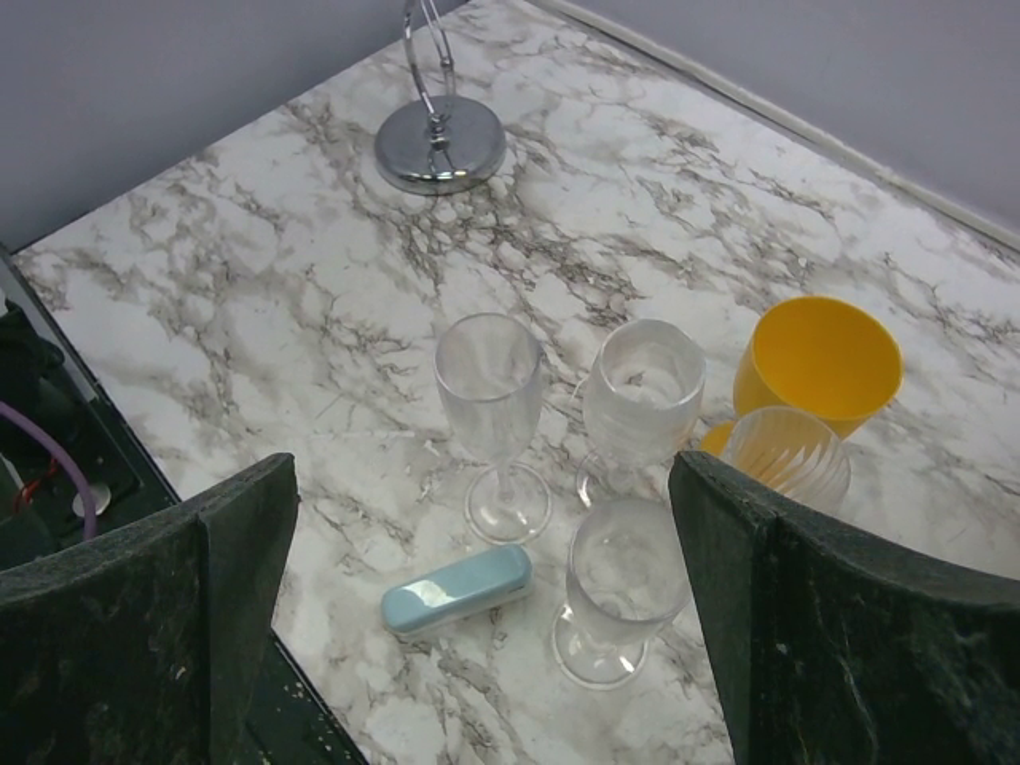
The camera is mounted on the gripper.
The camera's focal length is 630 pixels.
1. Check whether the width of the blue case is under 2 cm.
No.
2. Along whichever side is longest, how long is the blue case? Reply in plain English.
In real life, the blue case is about 10.5 cm long.
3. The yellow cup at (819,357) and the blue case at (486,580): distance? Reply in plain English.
The vector from the yellow cup at (819,357) to the blue case at (486,580) has a length of 25.5 cm.
